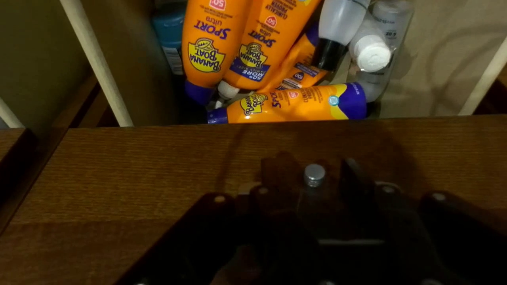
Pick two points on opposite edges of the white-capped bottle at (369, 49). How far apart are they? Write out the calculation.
Actual size ~ 4.3 cm
Opposite edges: (358, 29), (380, 69)
Apparent size = sqrt((380 - 358)**2 + (69 - 29)**2) = 46 px
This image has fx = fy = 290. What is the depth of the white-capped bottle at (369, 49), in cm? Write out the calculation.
Distance from the camera = focal length * actual size / apparent size = 290 * 4.3 / 46 = 27.1 cm
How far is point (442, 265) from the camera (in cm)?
7.5
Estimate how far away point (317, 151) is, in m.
0.195
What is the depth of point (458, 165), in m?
0.182
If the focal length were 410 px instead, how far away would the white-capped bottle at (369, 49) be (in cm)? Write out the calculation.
Distance from the camera = focal length * actual size / apparent size = 410 * 4.3 / 46 = 38.3 cm
